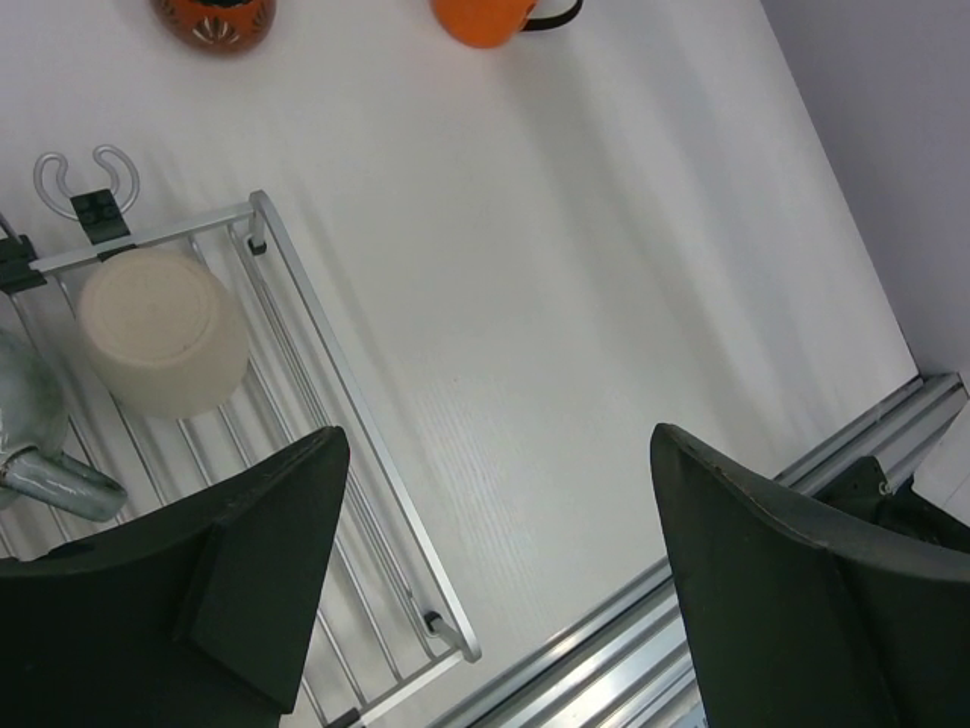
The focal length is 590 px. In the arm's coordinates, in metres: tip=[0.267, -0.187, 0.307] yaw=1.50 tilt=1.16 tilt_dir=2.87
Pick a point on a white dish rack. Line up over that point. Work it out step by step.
White dish rack: pixel (391, 630)
Spot straight below the gripper: (328, 487)
Gap right in the picture: about 0.050 m
Gap up in the picture: about -0.096 m
Picture right, in the arm's axes = (cos(yaw), sin(yaw)) = (cos(1.50), sin(1.50)) = (0.071, 0.997)
Picture up, in the arm's axes = (-sin(yaw), cos(yaw)) = (-0.997, 0.071)
Move = gap right * picture right + gap up * picture up = 0.050 * (0.071, 0.997) + (-0.096) * (-0.997, 0.071) = (0.099, 0.043) m
New position = tip + move = (0.267, -0.187) + (0.099, 0.043) = (0.366, -0.144) m
Distance to move = sqrt(0.099^2 + 0.043^2) = 0.108 m
Lined up already (within 0.02 m)? 0.108 >= 0.02, so no
